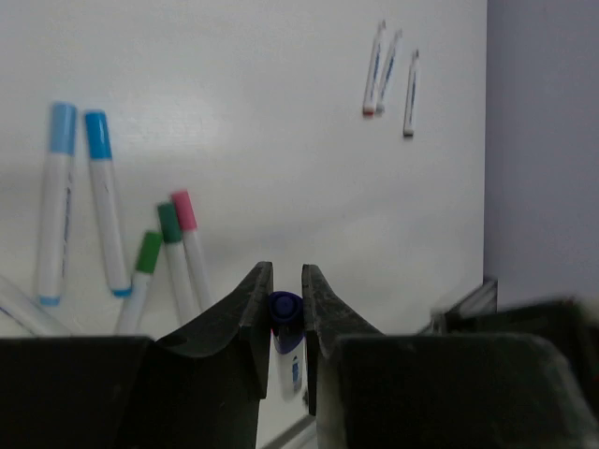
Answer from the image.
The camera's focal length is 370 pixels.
What's the straight distance from the surface at 284,17 over to the surface at 152,42, in centimeters? -> 13 centimetres.
Which has the larger distance to the camera, the surface at 152,42 or the surface at 284,17? -> The surface at 284,17.
From this vantage point, how far off is the surface at 295,100, in centimeters? -> 34 centimetres.
Which sits closer to the camera, the surface at 294,224 or the surface at 440,234, in this frame? -> The surface at 294,224.
Quick one: depth of the surface at 574,338, in centimeters? -> 13 centimetres.
Is the surface at 325,253 nearer than 30 centimetres to the camera or not? Yes or no? -> No.
